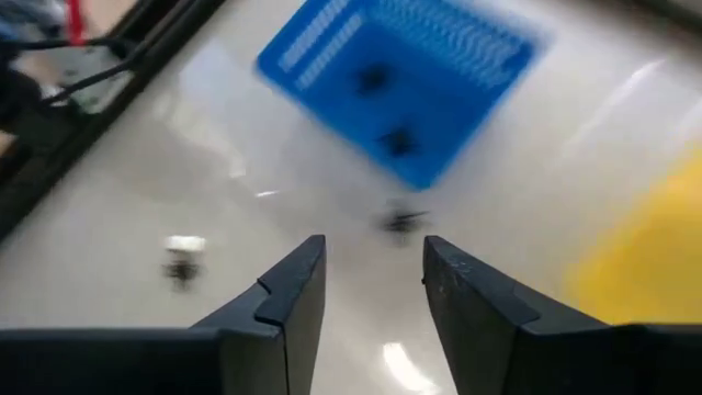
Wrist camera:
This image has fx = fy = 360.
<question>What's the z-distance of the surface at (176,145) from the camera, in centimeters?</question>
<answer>32.5</answer>
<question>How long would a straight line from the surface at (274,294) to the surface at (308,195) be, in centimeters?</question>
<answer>21.0</answer>
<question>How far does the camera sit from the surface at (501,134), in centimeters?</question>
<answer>25.0</answer>
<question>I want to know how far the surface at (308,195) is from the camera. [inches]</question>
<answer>10.9</answer>
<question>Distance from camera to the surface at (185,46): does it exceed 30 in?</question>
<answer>Nope</answer>
